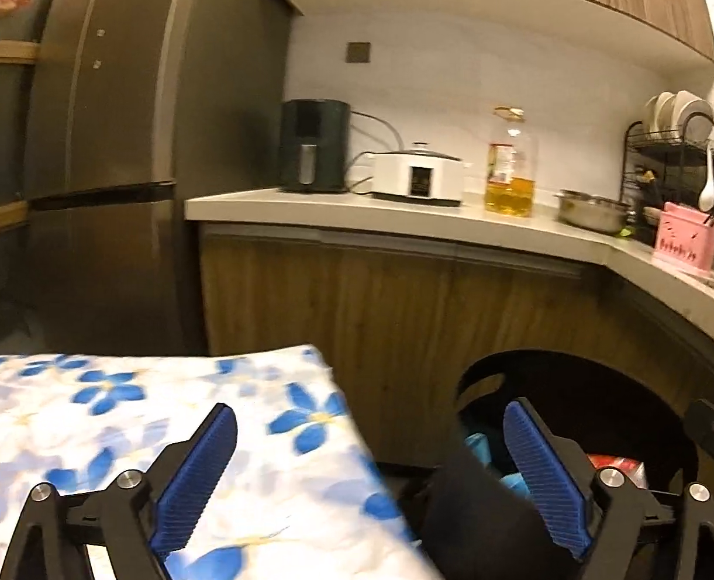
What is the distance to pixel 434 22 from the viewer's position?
1.023 metres

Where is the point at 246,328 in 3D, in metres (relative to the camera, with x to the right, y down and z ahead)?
(-0.284, 0.097, 0.882)

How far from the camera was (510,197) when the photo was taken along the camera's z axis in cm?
96.3

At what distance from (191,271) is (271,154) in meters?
0.579

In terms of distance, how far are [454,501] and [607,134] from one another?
4.583ft

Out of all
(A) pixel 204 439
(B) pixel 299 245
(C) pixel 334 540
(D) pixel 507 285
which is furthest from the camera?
(B) pixel 299 245

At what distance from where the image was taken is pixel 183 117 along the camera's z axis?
704 millimetres

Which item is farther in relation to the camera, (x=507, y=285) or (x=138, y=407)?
(x=507, y=285)

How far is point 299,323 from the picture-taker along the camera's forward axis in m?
0.844

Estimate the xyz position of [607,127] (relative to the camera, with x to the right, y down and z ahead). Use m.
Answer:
(0.936, -0.637, 0.997)

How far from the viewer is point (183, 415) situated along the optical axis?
1.014 ft

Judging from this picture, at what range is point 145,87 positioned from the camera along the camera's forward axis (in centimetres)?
59.8

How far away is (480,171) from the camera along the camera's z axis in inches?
45.53

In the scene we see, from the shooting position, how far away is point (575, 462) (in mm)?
71

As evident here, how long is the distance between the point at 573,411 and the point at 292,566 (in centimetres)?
31.5

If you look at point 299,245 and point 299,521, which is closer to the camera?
point 299,521

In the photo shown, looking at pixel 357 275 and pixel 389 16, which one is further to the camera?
pixel 389 16

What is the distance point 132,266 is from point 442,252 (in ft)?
2.385

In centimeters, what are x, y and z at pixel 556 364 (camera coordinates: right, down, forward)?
(20.4, 7.4, 31.9)

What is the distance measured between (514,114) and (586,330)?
2.158ft

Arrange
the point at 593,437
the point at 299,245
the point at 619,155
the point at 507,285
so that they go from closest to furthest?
1. the point at 593,437
2. the point at 507,285
3. the point at 299,245
4. the point at 619,155

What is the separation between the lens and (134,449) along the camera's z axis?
243 millimetres

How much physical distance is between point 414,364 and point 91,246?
2.943 feet
